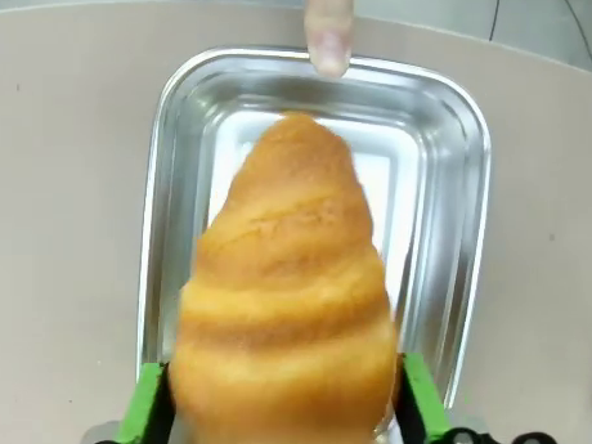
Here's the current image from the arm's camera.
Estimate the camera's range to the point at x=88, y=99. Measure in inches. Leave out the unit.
8.4
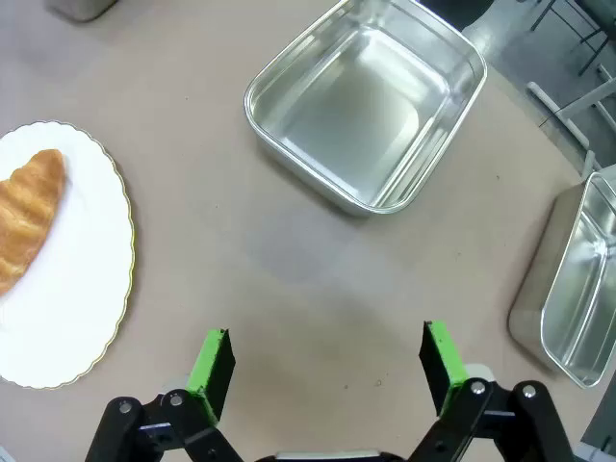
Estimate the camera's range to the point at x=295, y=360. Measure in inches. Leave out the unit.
9.6
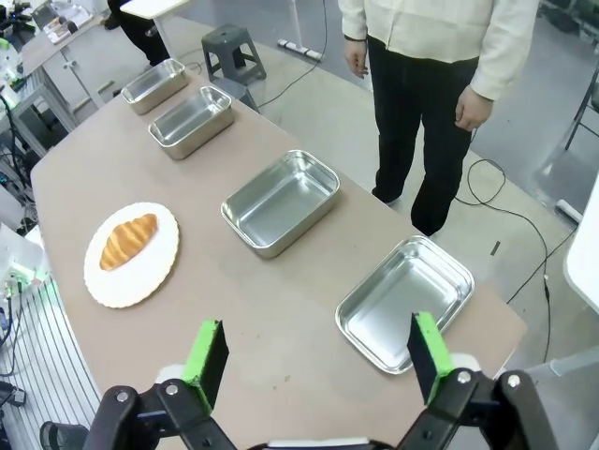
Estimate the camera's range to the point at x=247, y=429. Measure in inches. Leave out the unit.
16.5
